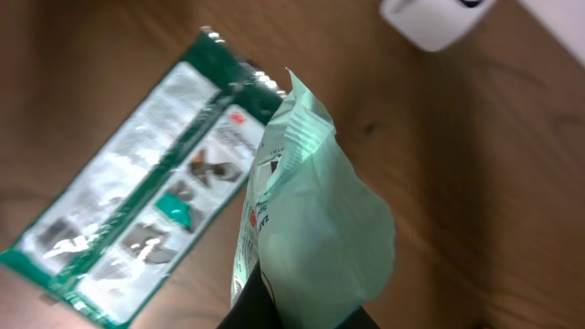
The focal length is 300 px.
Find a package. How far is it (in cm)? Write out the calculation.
Pixel: (101, 249)
Edge pixels: (57, 298), (251, 67)
Span in pixels = √((251 - 57)² + (298 - 67)²) = 302 px
Physical span ≈ 31.0 cm
Distance = focal length × physical span / span in pixels = 300 × 31.0 / 302 = 30.8 cm
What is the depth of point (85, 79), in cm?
30.0
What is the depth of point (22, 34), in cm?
29.1
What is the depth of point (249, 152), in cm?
32.2
